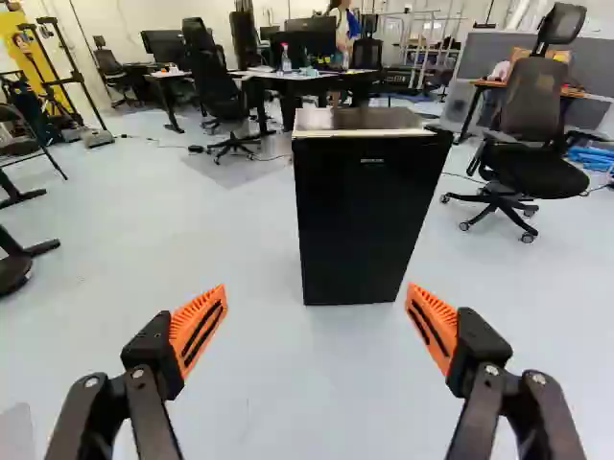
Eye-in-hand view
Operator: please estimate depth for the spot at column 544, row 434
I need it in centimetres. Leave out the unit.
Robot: 7.9
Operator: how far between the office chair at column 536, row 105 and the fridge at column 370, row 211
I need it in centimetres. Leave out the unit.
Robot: 136.0
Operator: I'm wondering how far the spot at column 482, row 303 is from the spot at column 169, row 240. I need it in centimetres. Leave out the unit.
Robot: 183.5
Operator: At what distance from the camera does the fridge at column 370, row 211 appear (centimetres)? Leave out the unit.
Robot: 78.3
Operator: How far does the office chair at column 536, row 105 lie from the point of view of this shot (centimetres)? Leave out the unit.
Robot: 126.9
